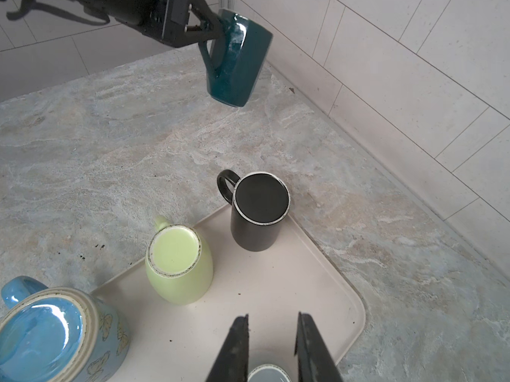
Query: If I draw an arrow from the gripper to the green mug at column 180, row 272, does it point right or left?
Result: Left
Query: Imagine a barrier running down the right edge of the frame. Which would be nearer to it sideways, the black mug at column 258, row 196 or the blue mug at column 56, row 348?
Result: The black mug
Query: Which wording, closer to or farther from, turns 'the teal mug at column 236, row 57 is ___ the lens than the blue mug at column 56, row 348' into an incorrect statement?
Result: Closer to
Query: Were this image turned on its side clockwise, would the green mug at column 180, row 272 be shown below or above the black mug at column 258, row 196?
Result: Above
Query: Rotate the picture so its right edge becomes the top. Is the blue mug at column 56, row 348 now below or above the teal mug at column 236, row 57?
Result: Below
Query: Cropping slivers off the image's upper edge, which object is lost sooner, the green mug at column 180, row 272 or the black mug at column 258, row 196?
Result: The black mug
